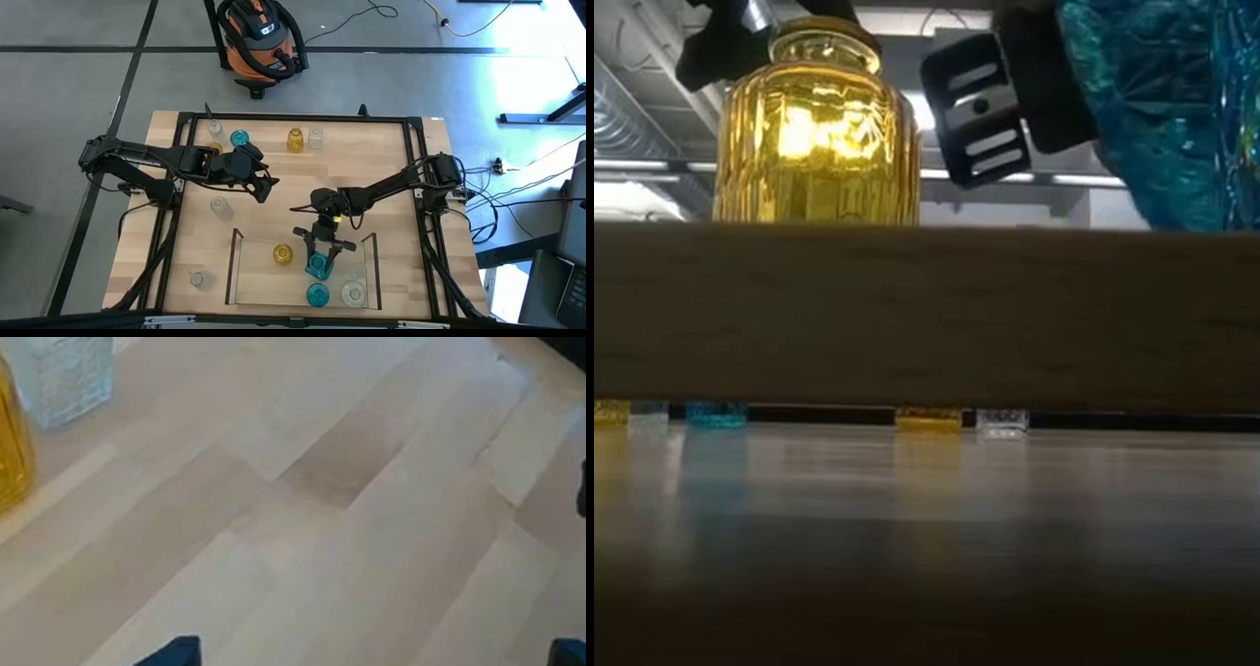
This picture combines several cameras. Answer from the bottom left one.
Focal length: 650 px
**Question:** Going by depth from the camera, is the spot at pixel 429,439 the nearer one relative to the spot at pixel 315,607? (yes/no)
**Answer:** no

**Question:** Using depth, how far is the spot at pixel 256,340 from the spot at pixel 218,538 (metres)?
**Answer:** Just about 0.18 m.

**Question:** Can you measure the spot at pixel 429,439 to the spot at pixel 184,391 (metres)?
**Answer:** Looks like 0.19 m.

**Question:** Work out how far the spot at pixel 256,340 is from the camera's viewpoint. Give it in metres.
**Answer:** The depth is 0.50 m.

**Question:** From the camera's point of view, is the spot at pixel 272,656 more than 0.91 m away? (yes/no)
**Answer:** no

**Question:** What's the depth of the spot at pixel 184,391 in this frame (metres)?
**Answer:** I'd estimate 0.45 m.

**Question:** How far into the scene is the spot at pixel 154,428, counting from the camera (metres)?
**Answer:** 0.43 m, roughly.

